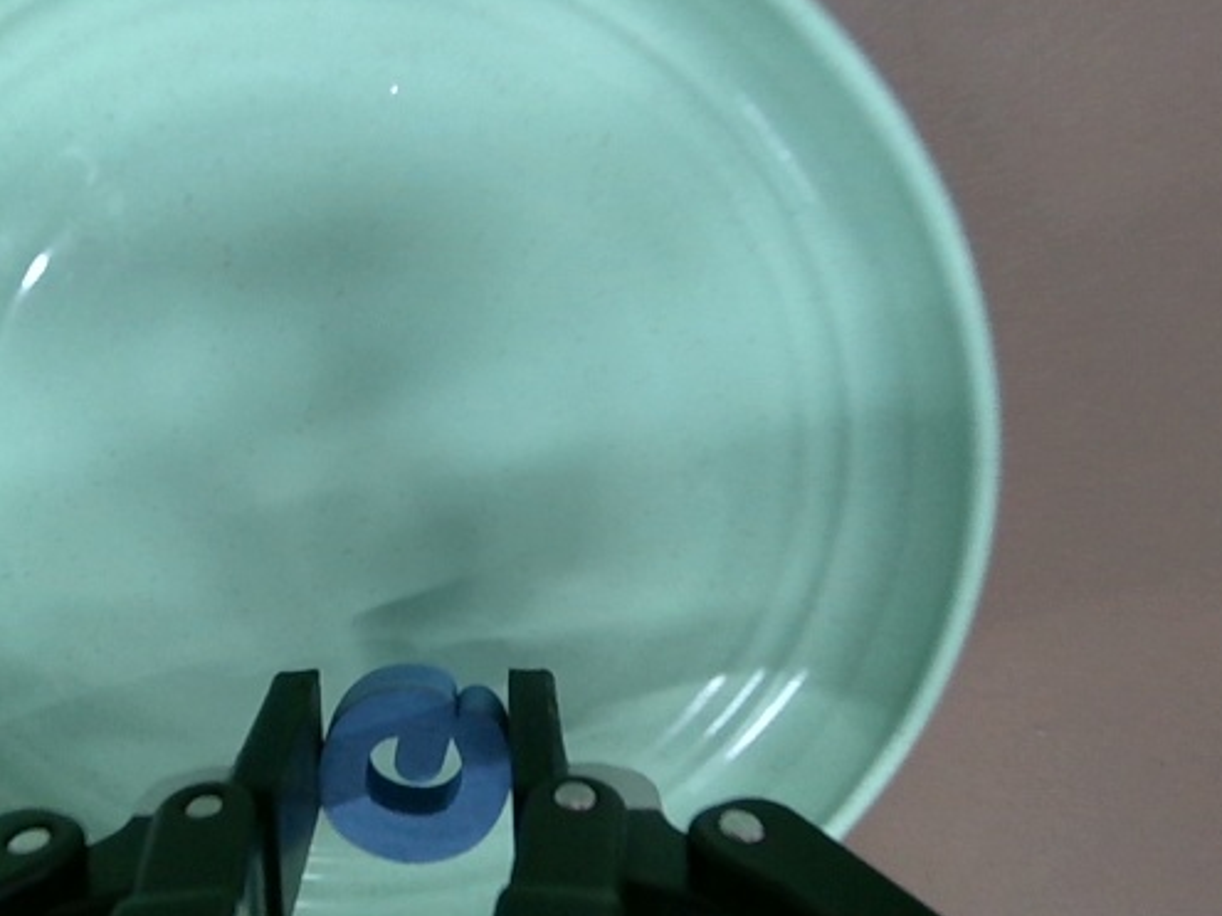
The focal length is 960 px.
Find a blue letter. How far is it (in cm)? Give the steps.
Position in the image: (408, 766)
Edges: (382, 859), (451, 676)
Span in the image = √((451 - 382)² + (859 - 676)²) = 196 px
Actual span ≈ 3.0 cm
Distance from the camera = focal length · actual span / span in the image = 960 · 3.0 / 196 = 14.7 cm
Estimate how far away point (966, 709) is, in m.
0.176
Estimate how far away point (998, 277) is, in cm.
15.2
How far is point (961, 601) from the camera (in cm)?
14.1
